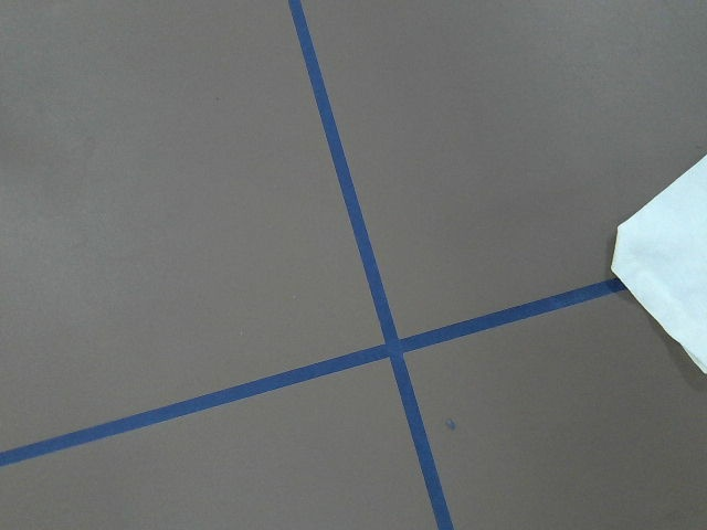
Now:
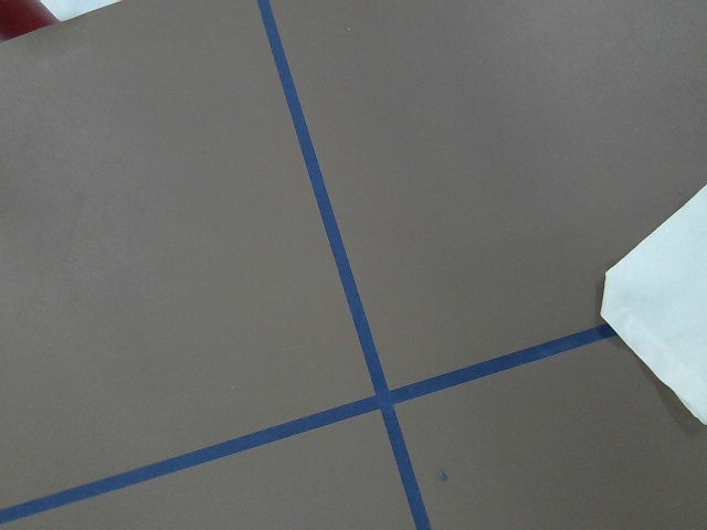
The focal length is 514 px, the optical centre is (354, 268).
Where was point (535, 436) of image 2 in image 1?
[543, 387]
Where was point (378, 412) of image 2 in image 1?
[387, 360]
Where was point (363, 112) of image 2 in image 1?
[379, 62]
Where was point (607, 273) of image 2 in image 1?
[618, 227]
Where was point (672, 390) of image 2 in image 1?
[681, 345]
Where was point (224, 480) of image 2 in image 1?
[231, 425]
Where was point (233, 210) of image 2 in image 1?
[245, 158]
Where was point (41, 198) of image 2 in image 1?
[50, 142]
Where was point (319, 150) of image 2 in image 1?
[333, 100]
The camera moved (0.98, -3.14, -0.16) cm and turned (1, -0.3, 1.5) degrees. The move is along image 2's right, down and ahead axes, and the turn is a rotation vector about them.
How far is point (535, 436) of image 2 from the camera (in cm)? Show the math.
Same point in image 1: (543, 387)
Lens distortion: small
With the camera's turn undone = (543, 387) rotated by (-1, 0.3, -1.5) degrees = (550, 392)
Shift in y = 392 - 436 = -44 px
Pixels from centre = 392 - 268 = 124 px
Depth = (focal length × move down - pixels from centre × move ahead) / shift = (514 × (-3.14) - 124 × (-0.16)) / (-44) = (-1613.96 - (-19.84)) / (-44) = -1594.12 / (-44) = 36.2 cm
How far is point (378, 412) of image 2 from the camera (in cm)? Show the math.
Same point in image 1: (387, 360)
Lens distortion: small
With the camera's turn undone = (387, 360) rotated by (-1, 0.3, -1.5) degrees = (392, 368)
Shift in y = 368 - 412 = -44 px
Pixels from centre = 368 - 268 = 100 px
Depth = (focal length × move down - pixels from centre × move ahead) / shift = (514 × (-3.14) - 100 × (-0.16)) / (-44) = (-1613.96 - (-16)) / (-44) = -1597.96 / (-44) = 36.3 cm
